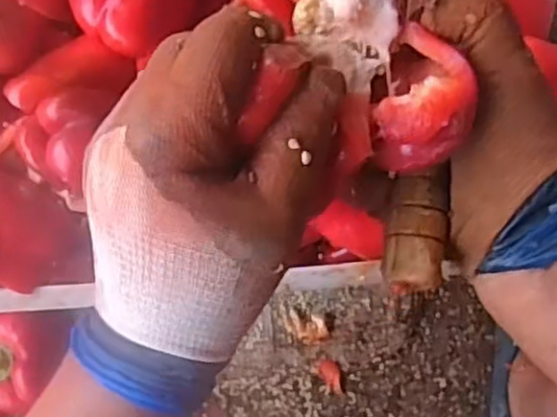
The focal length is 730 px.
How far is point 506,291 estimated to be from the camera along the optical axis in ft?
1.049

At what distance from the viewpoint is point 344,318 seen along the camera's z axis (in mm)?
783

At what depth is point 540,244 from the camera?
1.005ft

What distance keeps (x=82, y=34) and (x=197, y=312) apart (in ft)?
1.093

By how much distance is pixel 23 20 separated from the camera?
0.513 m

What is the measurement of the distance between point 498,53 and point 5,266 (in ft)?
1.134

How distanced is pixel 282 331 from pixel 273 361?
34 millimetres

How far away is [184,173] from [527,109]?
144 mm

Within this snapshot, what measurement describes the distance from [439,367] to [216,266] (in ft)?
1.949

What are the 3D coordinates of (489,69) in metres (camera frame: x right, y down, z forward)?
(0.083, -0.056, 0.301)

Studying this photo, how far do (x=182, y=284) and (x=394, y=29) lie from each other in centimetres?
13.3

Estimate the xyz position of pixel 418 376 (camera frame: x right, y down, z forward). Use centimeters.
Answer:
(14.6, 18.0, 79.5)

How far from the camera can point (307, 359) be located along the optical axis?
2.550 ft

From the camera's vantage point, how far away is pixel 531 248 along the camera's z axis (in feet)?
1.008

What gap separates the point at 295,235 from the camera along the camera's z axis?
27.0 centimetres

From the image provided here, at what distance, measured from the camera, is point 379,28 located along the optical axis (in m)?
0.297

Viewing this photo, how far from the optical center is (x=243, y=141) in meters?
0.257

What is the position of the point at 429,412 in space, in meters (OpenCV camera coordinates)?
(0.158, 0.219, 0.795)
